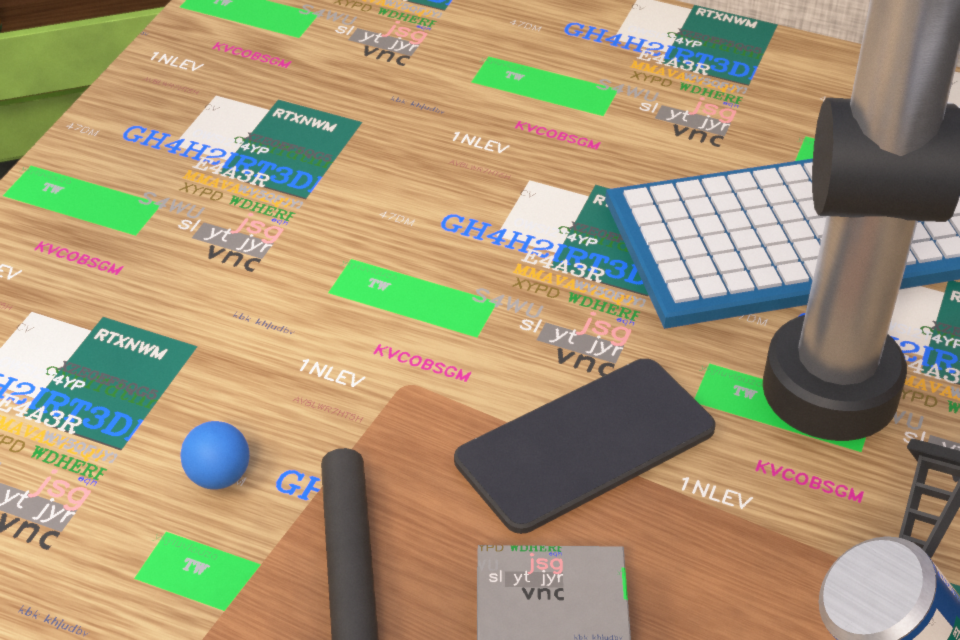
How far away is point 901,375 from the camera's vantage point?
1011 mm

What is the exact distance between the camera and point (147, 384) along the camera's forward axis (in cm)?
104.1

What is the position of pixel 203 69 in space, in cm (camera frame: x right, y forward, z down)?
(-21.0, 127.4, -19.0)

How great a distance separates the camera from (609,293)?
43.57 inches

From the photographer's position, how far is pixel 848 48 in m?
1.308

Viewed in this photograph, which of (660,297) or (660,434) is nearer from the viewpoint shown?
(660,434)

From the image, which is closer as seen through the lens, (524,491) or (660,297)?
(524,491)

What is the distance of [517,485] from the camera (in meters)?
0.978

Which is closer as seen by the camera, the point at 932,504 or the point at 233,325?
the point at 932,504

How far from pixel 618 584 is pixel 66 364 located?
1.258 feet

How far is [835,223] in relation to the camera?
93.4 cm

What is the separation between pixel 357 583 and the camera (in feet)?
2.969

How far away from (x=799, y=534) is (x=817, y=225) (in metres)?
0.255

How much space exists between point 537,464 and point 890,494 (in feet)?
0.686

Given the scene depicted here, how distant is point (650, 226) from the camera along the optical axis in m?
1.129

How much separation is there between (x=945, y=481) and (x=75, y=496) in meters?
0.513

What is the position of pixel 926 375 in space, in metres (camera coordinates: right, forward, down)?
(0.282, 1.059, 0.035)
